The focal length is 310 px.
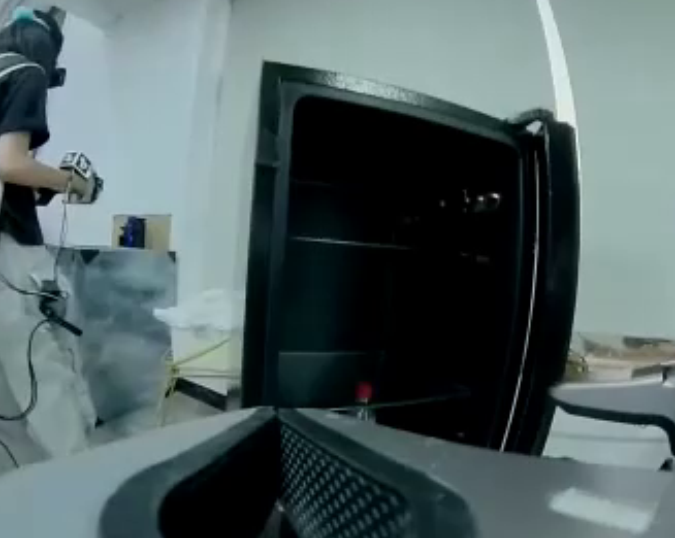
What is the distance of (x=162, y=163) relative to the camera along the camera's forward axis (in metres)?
1.534

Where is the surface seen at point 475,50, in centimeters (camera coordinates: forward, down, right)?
(124.2, -98.1, 67.4)

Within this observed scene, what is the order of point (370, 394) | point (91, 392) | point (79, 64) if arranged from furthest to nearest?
point (79, 64) > point (91, 392) > point (370, 394)

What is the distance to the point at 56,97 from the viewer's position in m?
1.899

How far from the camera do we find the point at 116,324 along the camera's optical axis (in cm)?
115.1

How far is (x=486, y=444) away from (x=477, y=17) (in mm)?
1700

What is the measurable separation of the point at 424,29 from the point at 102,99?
7.170ft

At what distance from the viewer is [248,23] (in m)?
1.556

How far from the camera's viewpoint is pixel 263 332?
28.8 centimetres

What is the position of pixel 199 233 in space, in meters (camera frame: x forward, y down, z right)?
(1.607, -0.196, -0.761)

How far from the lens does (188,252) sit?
155.4cm

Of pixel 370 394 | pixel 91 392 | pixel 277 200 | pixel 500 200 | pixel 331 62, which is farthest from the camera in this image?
pixel 331 62

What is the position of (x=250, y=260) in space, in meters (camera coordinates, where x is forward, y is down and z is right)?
(0.284, -0.008, -0.081)

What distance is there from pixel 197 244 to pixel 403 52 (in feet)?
4.789

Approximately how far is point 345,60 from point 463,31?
1.925 feet

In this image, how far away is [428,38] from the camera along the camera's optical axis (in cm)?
129.5

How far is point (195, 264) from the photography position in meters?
1.598

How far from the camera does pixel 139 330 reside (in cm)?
127.0

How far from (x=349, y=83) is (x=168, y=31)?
2097 mm

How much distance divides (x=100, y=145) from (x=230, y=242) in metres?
1.287

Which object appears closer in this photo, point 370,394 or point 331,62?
point 370,394

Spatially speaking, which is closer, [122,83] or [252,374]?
[252,374]

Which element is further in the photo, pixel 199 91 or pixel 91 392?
pixel 199 91
